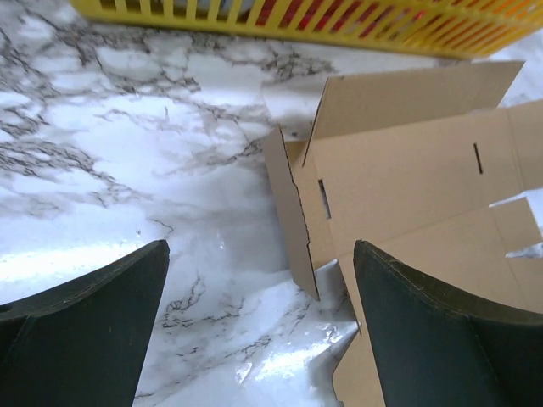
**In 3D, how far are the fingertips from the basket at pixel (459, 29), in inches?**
The basket at pixel (459, 29) sits 10.6 in from the gripper's fingertips.

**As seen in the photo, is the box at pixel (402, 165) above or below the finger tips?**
In the photo, the box at pixel (402, 165) is above the finger tips.

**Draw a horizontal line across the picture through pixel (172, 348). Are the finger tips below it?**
No.

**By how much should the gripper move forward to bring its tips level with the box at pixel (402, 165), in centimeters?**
Projected onto the approach axis, the distance from the fingertips to the box at pixel (402, 165) comes to 13.0 cm.

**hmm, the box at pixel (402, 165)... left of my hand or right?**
The side of the gripper that the box at pixel (402, 165) is on is the right.

